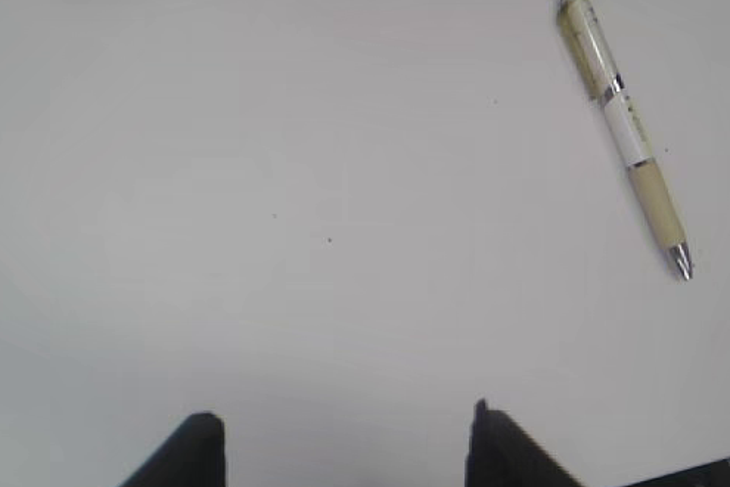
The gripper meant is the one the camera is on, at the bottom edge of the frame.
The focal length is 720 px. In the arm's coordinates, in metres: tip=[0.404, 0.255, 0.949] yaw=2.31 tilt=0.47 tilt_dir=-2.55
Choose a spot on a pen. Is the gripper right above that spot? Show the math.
Pen: pixel (577, 19)
Where the gripper would land: (305, 391)
Offset right in the picture ≈ 0.117 m
Offset up in the picture ≈ 0.164 m
Picture right, in the arm's axes = (cos(yaw), sin(yaw)) = (cos(2.31), sin(2.31)) = (-0.674, 0.739)
Picture up, in the arm's axes = (-sin(yaw), cos(yaw)) = (-0.739, -0.674)
Move = offset right × picture right + offset up × picture up = 0.117 × (-0.674, 0.739) + 0.164 × (-0.739, -0.674) = (-0.200, -0.024) m
Goal = tip + move = (0.404, 0.255) + (-0.200, -0.024) = (0.204, 0.231) m
Length of the move = √((-0.200)² + (-0.024)²) = 0.201 m
Lined up (within 0.02 m)? 0.201 ≥ 0.02, so no
